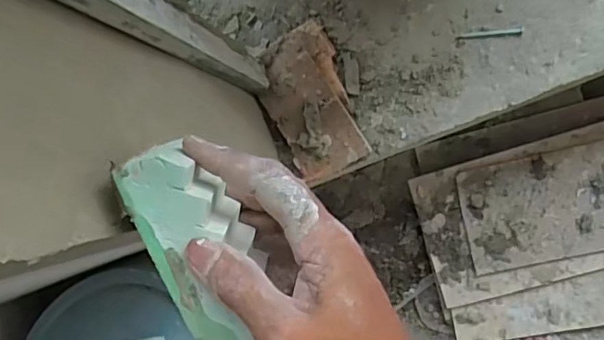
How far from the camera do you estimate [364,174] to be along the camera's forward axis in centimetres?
90.2

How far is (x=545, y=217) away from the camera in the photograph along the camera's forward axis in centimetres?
83.2

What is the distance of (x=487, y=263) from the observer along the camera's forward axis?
85.7 cm

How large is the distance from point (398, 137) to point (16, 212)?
0.497 metres

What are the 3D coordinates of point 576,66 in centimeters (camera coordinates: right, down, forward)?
(30.9, -11.6, 61.5)

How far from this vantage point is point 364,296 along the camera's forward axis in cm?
24.8

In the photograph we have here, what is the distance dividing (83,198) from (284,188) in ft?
0.313

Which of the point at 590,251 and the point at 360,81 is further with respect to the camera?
the point at 590,251

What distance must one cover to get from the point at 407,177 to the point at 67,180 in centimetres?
70.8

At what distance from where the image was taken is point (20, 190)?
8.65 inches

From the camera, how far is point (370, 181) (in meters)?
0.904

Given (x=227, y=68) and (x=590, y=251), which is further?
(x=590, y=251)

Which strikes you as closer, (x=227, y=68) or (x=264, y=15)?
(x=227, y=68)

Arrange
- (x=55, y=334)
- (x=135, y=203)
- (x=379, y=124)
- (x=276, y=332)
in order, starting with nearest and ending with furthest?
(x=276, y=332) → (x=135, y=203) → (x=379, y=124) → (x=55, y=334)

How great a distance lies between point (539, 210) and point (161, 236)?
0.710 m

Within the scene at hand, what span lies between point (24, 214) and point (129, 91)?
152 millimetres

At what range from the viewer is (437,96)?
0.644 m

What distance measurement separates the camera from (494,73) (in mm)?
636

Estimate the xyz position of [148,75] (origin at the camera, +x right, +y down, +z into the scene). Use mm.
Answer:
(-109, -67, 390)

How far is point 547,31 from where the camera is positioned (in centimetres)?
62.1

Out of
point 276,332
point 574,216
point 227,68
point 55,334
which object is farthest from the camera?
point 574,216

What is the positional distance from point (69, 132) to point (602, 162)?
0.773 meters

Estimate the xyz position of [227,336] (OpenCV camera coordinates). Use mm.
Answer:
(-37, 83, 274)
